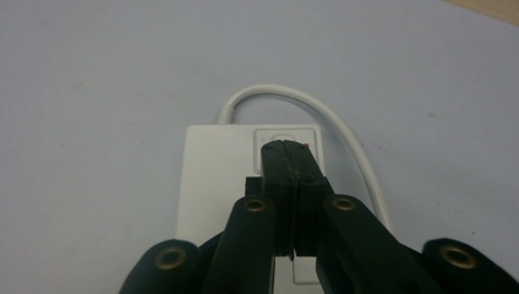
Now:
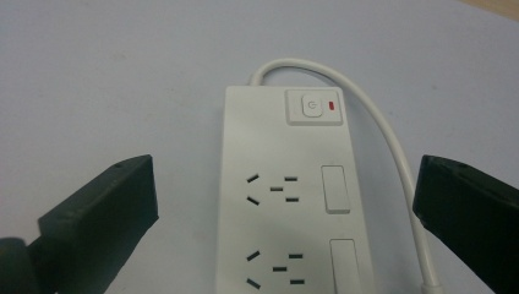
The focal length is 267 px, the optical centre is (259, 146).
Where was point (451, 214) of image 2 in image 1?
on the gripper
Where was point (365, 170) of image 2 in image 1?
hidden
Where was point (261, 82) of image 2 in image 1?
[231, 115]
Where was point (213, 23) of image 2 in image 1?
[183, 42]
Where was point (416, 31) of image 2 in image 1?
[412, 47]
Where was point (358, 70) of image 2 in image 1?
[343, 96]
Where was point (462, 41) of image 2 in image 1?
[464, 58]
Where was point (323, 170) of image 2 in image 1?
hidden
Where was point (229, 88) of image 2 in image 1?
[190, 127]
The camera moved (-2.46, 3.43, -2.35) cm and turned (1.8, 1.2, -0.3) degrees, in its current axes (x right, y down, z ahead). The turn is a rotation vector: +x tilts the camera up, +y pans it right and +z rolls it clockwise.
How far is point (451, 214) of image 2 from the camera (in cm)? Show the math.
Match in image 1: it moves with the camera, so can't triangulate
Estimated depth ≈ 7.8 cm
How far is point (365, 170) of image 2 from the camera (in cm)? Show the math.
Match in image 1: hidden, so can't triangulate
Estimated depth ≈ 19.3 cm
